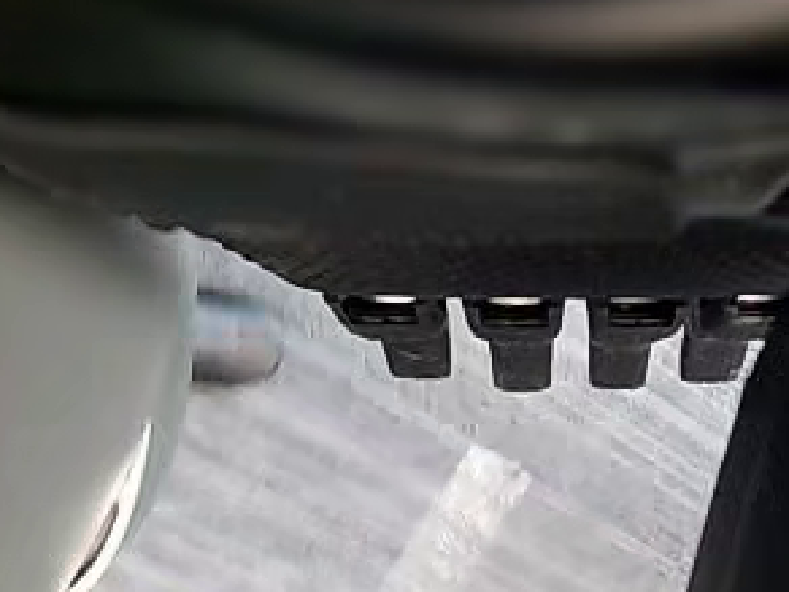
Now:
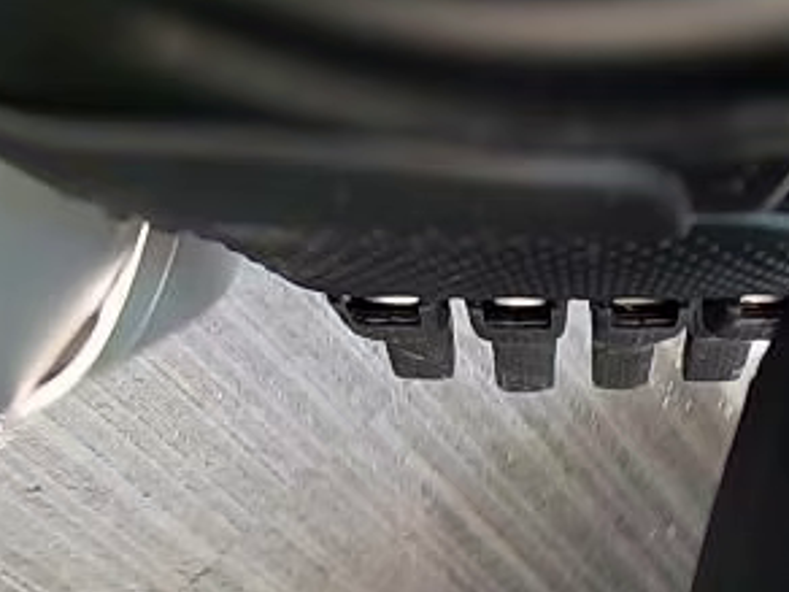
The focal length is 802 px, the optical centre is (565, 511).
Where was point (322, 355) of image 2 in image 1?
[607, 563]
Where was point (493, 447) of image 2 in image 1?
hidden
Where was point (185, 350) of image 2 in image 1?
out of view
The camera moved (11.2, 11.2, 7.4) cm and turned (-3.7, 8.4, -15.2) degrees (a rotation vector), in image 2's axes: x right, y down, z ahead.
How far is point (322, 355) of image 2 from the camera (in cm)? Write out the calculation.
Same point in image 1: (607, 563)
Lens distortion: small
Corrected for the turn = (607, 563) rotated by (3.7, -8.4, 15.2) degrees = (482, 505)
Parallax in x = 482 − 322 = 160 px
Pixels from centre = 482 − 565 = -83 px
Depth = (focal length × move right − pixels from centre × move ahead) ÷ parallax = (802 × 11.2 − (-83) × 7.4) ÷ 160 = (8982.4 − (-614.2)) ÷ 160 = 9596.6 ÷ 160 = 60.0 cm
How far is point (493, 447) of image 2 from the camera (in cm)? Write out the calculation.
Same point in image 1: hidden, so can't triangulate
Depth by eye ≈ 66.9 cm
